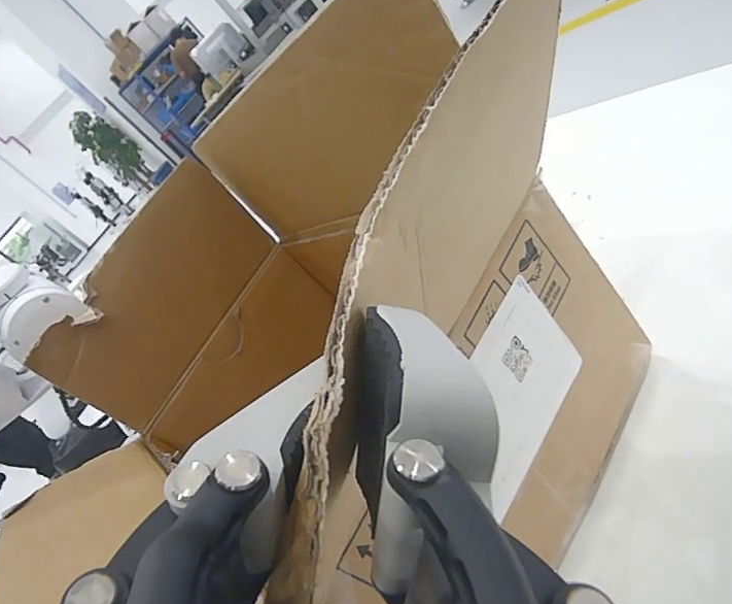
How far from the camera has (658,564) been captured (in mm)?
254

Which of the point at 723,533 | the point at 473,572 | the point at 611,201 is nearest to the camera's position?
the point at 473,572

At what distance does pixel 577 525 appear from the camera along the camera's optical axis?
0.931 ft

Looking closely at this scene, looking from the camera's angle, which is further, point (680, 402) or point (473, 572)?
point (680, 402)

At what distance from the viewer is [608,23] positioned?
2.210 m

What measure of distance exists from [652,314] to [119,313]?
15.40 inches

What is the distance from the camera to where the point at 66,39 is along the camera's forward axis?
5.103 m

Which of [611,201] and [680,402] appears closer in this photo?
[680,402]

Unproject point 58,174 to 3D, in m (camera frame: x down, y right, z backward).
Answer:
(-1.497, -3.706, -5.844)

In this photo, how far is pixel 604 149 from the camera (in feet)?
1.726

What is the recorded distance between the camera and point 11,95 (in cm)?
565.0

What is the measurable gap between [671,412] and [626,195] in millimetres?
232

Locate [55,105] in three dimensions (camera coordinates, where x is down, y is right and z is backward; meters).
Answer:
(-2.266, -3.643, -5.739)

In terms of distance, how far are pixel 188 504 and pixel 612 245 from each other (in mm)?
437

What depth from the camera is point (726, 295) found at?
1.102ft

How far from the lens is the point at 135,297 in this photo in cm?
36.0

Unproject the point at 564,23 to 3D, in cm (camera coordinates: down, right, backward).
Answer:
(-133.9, 94.8, -250.6)

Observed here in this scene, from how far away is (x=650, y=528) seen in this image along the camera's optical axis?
0.268 meters

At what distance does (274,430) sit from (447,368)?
3.7 cm

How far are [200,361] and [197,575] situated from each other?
1.105 feet

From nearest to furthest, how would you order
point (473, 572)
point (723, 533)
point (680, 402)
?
point (473, 572) < point (723, 533) < point (680, 402)
